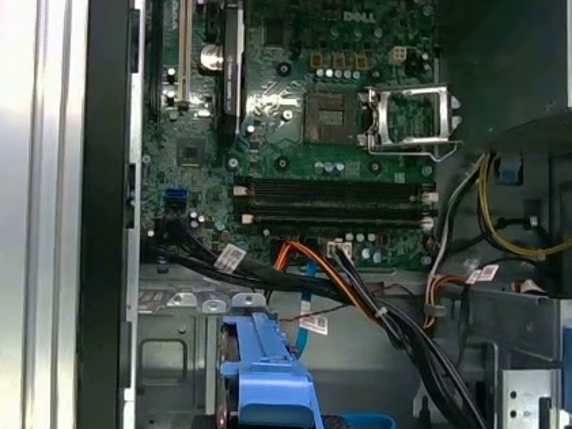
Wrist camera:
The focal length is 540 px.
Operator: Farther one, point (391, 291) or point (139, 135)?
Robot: point (391, 291)
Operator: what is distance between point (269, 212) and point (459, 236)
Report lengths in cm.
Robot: 16.5
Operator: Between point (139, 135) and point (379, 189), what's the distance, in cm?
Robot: 22.8
